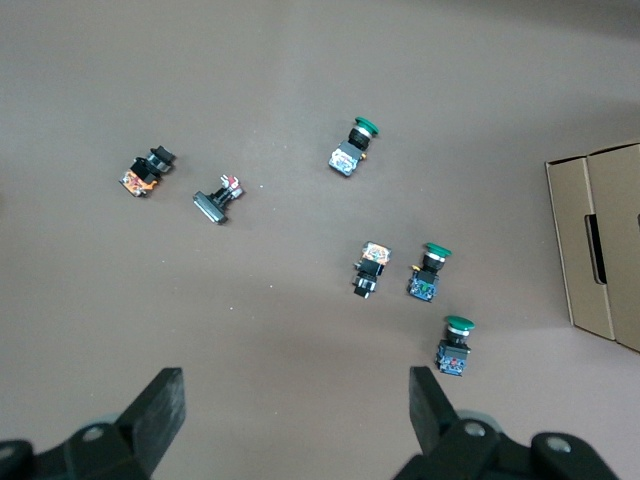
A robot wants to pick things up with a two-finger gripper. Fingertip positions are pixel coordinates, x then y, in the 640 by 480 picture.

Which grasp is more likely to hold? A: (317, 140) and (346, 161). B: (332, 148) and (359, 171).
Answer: B

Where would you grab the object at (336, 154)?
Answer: [[328, 148], [363, 170]]

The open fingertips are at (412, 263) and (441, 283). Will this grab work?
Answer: Yes

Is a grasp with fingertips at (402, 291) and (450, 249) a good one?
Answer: Yes

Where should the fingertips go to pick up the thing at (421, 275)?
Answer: [[409, 263], [443, 278]]

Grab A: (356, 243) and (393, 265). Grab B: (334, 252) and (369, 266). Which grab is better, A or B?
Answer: A

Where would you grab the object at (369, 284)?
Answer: [[350, 262], [385, 276]]

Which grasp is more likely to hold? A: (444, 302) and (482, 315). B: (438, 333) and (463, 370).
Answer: B

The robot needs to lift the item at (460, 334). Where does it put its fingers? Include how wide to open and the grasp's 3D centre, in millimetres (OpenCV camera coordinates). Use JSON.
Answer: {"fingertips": [[431, 335], [475, 351]], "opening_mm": 68, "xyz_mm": [186, 145, 550]}

